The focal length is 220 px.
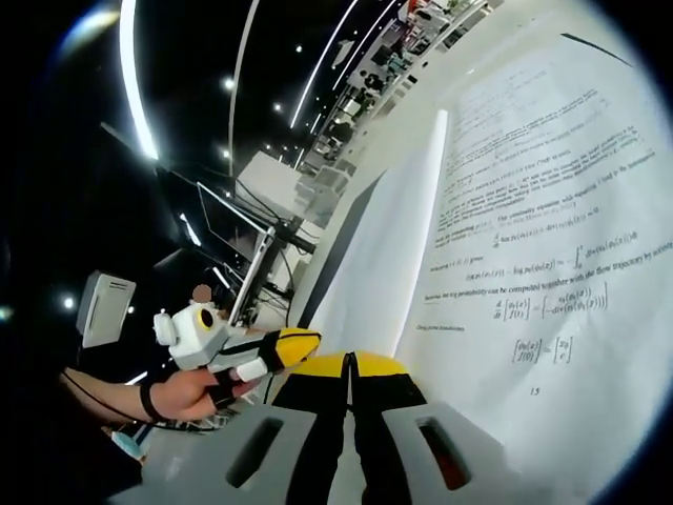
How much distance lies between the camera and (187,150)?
8.453 ft

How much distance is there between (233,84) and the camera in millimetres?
2169

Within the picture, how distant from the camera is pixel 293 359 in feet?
0.749

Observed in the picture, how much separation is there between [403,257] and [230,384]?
24.7cm

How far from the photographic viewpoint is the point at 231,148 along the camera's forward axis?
3483mm

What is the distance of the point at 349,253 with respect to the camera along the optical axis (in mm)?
304

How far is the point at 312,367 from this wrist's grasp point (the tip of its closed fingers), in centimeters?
4.0

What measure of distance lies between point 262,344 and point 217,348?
0.057 m

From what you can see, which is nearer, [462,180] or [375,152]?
[462,180]

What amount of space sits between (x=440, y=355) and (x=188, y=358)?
0.798 feet

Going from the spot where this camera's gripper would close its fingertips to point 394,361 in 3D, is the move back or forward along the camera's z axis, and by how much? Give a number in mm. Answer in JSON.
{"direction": "back", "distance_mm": 28}

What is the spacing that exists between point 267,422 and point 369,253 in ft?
0.627

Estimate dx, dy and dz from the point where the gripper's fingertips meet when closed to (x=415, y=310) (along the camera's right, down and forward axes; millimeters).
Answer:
(34, -33, -12)

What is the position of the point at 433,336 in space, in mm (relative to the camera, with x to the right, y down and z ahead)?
(41, 36, 92)

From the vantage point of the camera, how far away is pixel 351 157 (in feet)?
8.913

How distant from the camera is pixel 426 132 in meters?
0.273

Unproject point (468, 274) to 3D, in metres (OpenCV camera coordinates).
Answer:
(0.057, 0.008, 0.091)

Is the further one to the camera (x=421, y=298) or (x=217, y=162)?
(x=217, y=162)

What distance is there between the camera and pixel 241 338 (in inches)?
10.04

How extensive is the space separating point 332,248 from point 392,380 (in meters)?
0.343

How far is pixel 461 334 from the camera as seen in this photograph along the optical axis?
7.8 cm

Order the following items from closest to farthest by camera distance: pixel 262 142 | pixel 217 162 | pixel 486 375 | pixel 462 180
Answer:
pixel 486 375 < pixel 462 180 < pixel 217 162 < pixel 262 142

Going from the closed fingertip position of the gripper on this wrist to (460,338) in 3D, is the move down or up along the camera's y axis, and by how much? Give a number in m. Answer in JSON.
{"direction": "up", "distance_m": 0.029}

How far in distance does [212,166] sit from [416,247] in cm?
449.8

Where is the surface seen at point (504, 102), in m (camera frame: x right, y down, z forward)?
(0.125, -0.122, 0.108)

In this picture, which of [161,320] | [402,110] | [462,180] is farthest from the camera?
[402,110]

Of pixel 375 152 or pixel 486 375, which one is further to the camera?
pixel 375 152
